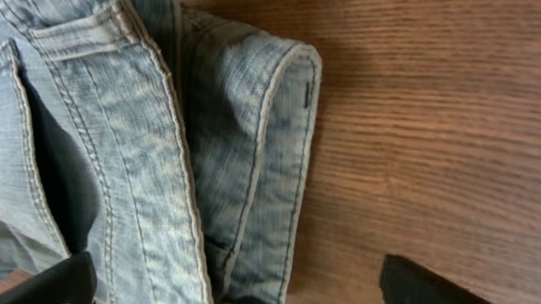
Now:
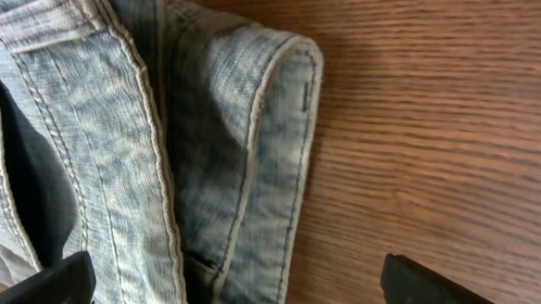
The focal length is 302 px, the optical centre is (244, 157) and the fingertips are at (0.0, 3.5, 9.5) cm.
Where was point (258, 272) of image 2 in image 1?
[266, 252]
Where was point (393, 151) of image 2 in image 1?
[383, 141]
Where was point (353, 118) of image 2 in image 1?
[348, 112]
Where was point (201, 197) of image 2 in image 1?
[214, 185]
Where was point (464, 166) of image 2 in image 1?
[444, 153]
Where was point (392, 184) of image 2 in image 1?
[383, 170]
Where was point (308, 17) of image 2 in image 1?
[308, 23]
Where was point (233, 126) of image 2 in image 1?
[245, 122]
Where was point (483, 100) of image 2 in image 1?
[458, 96]
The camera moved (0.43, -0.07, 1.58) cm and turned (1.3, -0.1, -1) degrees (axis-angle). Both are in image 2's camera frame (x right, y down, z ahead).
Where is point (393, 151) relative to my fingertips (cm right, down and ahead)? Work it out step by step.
Same point in image 1: (383, 141)
Lens distortion: small
Without the rotation = (383, 141) rotated by (-1.3, 0.1, 1) degrees = (384, 150)
Parallax in x = 384 − 393 = -9 px, too small to triangulate
Depth by eye ≈ 10.7 cm
Right of the camera = (x − centre x) × depth / focal length = (393 − 244) × 10.7 / 302 = 5.3 cm
Down from the camera = (y − centre y) × depth / focal length = (151 − 157) × 10.7 / 302 = -0.2 cm
Offset = (right, down, depth) − fingertips = (5.3, -0.2, 10.7) − (0.0, 3.5, 9.5) = (5.3, -3.7, 1.2) cm
If I closed now, would that point be between the fingertips? no
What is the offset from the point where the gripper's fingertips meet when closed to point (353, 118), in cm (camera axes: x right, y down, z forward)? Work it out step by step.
Same point in image 1: (348, 112)
Lens distortion: small
Without the rotation = (348, 112) rotated by (-1.3, 0.1, 1) degrees = (349, 121)
Parallax in x = 349 − 353 = -4 px, too small to triangulate
Depth by eye ≈ 11.1 cm
Right of the camera = (x − centre x) × depth / focal length = (353 − 244) × 11.1 / 302 = 4.0 cm
Down from the camera = (y − centre y) × depth / focal length = (118 − 157) × 11.1 / 302 = -1.4 cm
Offset = (right, down, depth) − fingertips = (4.0, -1.4, 11.1) − (0.0, 3.5, 9.5) = (4.0, -4.9, 1.6) cm
If I closed now, would that point be between the fingertips? no
